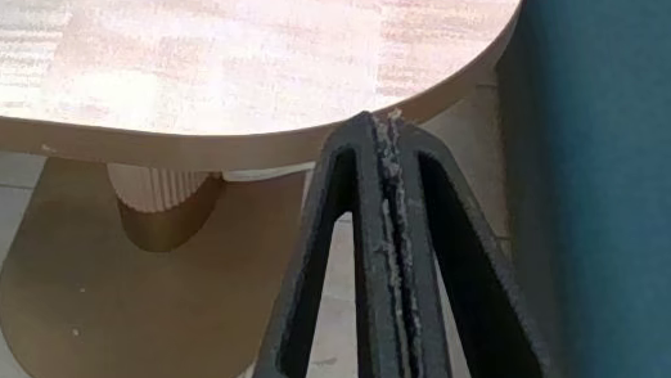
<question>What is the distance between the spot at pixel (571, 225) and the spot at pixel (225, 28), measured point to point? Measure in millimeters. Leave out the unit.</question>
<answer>464</answer>
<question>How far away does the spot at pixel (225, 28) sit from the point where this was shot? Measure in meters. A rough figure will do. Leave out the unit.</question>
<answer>0.35</answer>
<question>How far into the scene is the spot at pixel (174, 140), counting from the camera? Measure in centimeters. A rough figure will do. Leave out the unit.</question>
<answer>31</answer>
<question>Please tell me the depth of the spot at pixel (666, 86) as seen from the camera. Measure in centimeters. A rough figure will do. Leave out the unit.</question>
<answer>81</answer>
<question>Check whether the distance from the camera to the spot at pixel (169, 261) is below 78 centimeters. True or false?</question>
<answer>false</answer>
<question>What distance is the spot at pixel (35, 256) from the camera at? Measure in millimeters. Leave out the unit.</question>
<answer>1138</answer>
